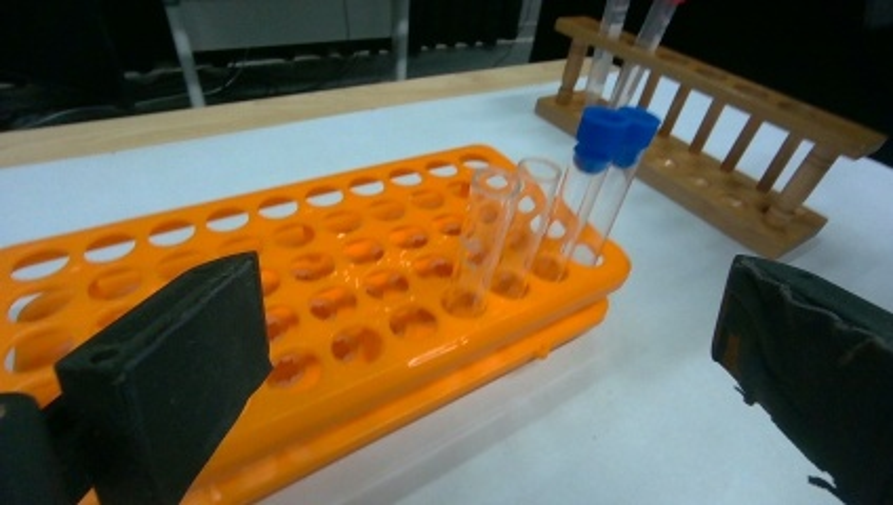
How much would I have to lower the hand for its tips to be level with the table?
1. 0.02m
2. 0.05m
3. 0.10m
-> 3. 0.10m
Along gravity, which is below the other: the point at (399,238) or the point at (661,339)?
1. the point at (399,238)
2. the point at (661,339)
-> 2. the point at (661,339)
